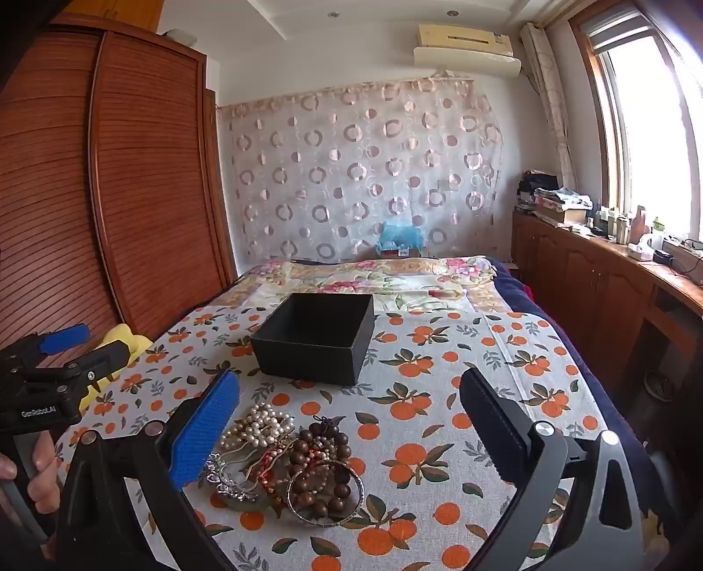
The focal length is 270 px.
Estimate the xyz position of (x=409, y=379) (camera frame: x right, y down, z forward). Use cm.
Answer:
(6.9, 9.7, 30.0)

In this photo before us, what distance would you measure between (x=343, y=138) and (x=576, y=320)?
6.675 ft

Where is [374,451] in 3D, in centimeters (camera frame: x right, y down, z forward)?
(2.2, 14.1, 21.7)

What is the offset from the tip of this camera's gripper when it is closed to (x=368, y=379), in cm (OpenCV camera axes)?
(2.0, 6.1, 17.8)

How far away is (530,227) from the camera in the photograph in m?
1.619

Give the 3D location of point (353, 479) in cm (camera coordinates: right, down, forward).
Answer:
(0.3, 15.5, 19.3)

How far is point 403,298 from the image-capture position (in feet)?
3.712

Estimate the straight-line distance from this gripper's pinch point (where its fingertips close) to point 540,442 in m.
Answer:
0.092

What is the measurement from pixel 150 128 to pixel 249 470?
1.264m

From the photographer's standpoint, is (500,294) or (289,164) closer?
(500,294)

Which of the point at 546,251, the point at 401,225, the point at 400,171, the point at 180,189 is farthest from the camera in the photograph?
the point at 401,225

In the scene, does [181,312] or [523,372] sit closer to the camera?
[523,372]

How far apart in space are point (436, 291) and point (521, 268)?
1207mm

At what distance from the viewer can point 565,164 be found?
4.324ft

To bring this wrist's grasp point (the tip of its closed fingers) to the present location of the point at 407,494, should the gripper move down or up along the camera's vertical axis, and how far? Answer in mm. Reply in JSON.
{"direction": "down", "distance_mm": 124}

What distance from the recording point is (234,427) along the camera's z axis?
249 millimetres

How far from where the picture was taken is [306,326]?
413 mm

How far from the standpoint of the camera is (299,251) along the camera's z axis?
2275mm

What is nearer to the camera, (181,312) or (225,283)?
(181,312)

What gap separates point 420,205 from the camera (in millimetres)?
2014

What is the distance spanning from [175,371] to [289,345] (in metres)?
0.209

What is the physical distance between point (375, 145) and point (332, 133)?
0.348 metres

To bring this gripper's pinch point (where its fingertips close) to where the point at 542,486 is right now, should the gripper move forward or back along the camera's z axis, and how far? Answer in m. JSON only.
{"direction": "back", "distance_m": 0.090}

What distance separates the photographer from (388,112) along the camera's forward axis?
1.719 m

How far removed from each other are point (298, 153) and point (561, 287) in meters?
2.126

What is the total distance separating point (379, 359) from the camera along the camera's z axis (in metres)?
0.340

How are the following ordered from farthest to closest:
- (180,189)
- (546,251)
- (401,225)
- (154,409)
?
(401,225) > (546,251) > (180,189) > (154,409)
